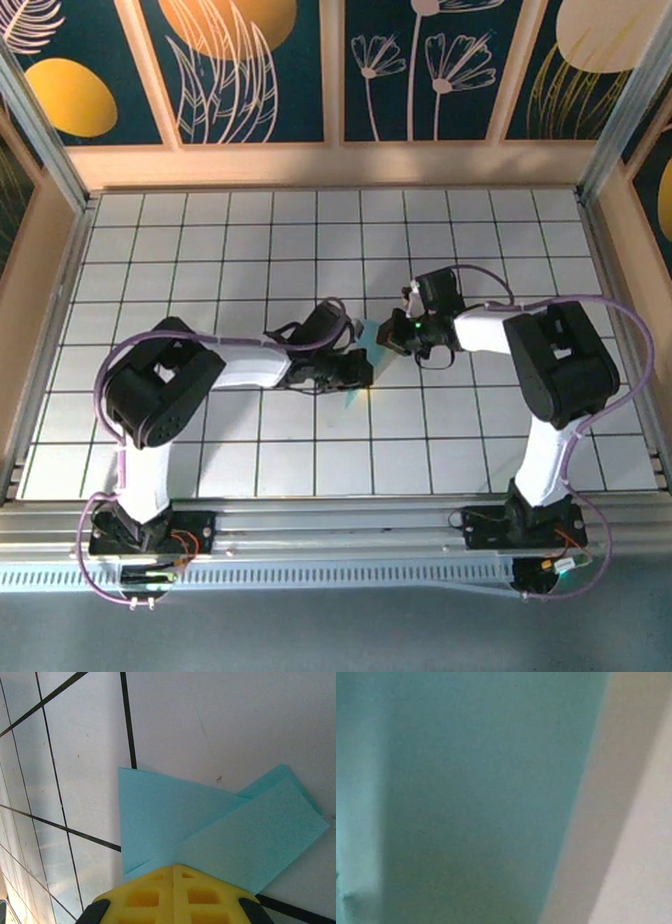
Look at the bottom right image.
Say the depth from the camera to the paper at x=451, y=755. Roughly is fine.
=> Estimated at 8 cm.
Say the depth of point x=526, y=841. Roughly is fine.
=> Estimated at 9 cm.
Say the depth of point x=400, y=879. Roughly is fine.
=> Estimated at 7 cm.
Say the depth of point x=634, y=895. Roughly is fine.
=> Estimated at 11 cm.
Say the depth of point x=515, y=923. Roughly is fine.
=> Estimated at 9 cm.
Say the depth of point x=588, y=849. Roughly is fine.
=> Estimated at 10 cm.
